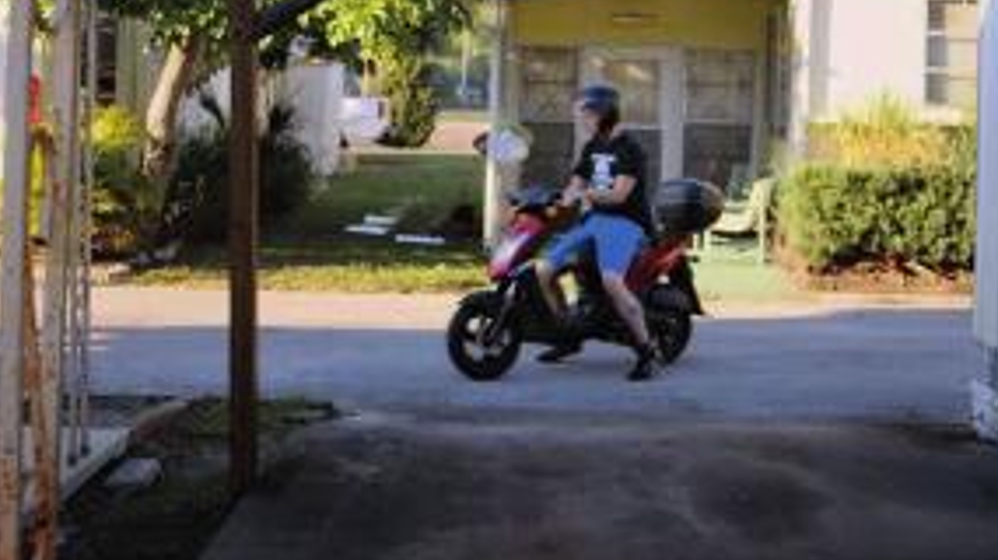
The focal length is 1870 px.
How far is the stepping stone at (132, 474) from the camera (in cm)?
791.8
